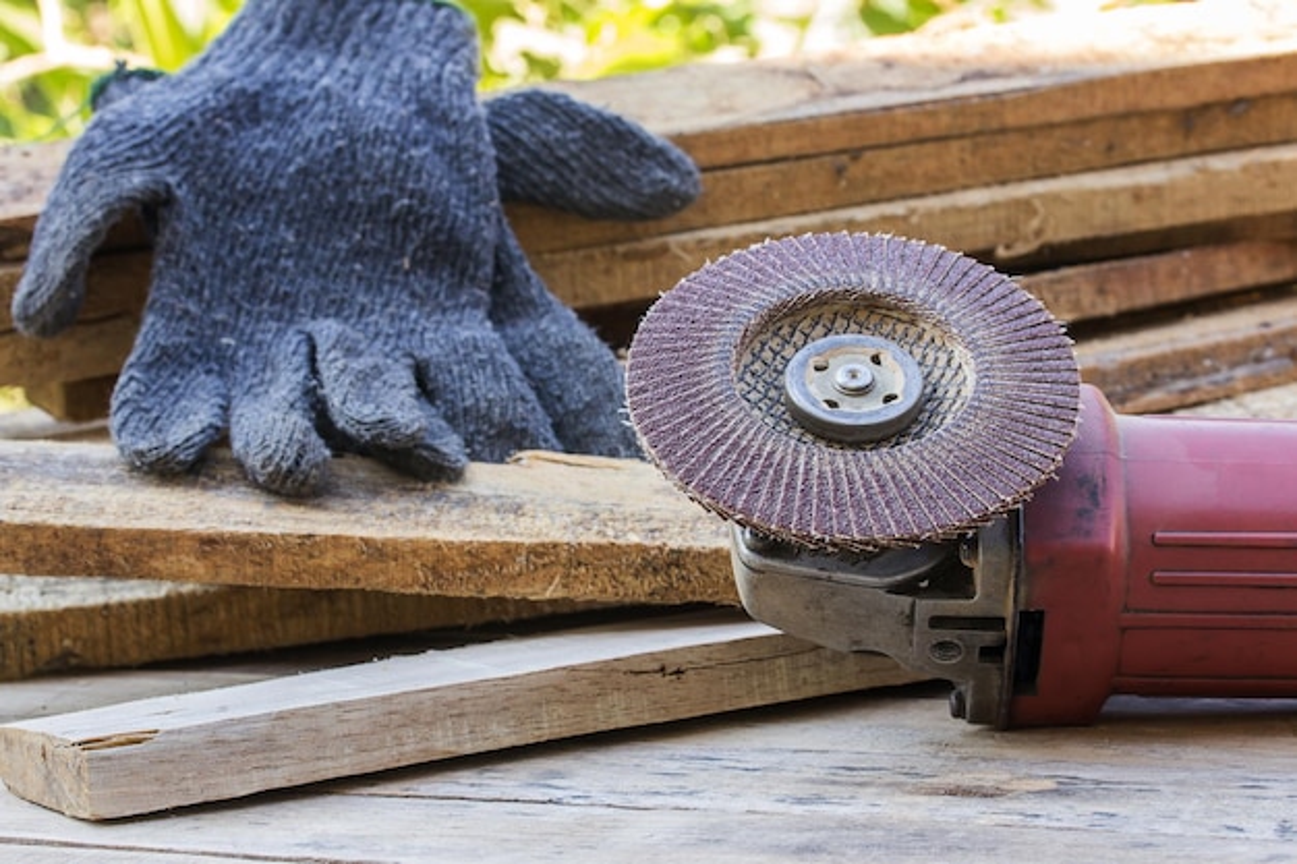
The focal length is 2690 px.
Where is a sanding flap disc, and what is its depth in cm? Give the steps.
Location: (854, 392)
Edges: (626, 380), (1078, 400)
Apparent span = sqrt((1078 - 626)**2 + (400 - 380)**2) = 452 px
Physical span ~ 10.1 cm
Distance from the camera = focal length * physical span / apparent span = 2690 * 10.1 / 452 = 60.1 cm
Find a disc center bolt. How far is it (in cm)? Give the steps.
Location: (852, 388)
Edges: (784, 384), (923, 392)
Apparent span = sqrt((923 - 784)**2 + (392 - 384)**2) = 139 px
Physical span ~ 3.1 cm
Distance from the camera = focal length * physical span / apparent span = 2690 * 3.1 / 139 = 60.0 cm
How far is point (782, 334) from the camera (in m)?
0.619
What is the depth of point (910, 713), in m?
0.661
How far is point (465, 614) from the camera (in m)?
0.715
